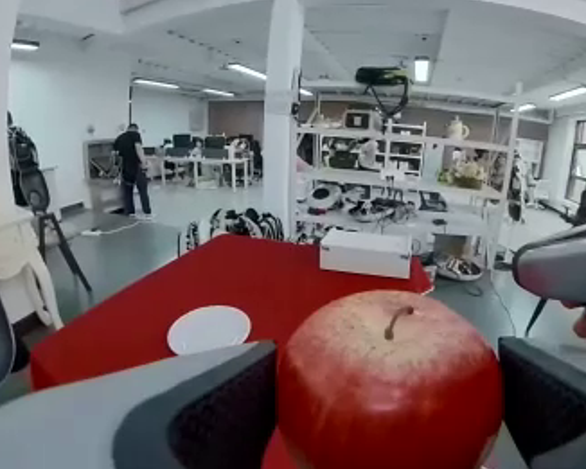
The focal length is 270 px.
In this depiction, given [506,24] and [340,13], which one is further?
[340,13]

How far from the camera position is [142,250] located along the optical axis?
2.889 metres

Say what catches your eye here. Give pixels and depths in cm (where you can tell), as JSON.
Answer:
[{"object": "bench", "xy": [292, 277], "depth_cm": 73.4}, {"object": "apple", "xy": [390, 403]}, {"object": "box", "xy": [367, 252], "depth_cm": 69.0}, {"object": "plate", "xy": [207, 331], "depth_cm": 54.1}]

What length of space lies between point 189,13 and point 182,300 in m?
3.185

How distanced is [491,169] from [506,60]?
2.355 m

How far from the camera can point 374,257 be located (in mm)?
688

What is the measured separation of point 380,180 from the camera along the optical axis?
88.19 inches

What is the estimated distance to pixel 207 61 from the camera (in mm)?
5027

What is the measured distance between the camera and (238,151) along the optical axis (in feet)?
21.496

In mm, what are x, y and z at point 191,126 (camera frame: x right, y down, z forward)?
(-2613, -2568, 6677)

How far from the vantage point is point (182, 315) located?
596mm

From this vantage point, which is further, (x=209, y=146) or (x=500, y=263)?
(x=209, y=146)

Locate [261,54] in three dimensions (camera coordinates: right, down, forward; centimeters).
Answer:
(-77.5, -328.0, 463.5)

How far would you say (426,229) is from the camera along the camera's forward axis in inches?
87.35

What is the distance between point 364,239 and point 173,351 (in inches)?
20.99

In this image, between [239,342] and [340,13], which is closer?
[239,342]

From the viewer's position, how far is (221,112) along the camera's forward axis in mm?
6591

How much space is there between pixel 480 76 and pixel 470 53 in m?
1.283
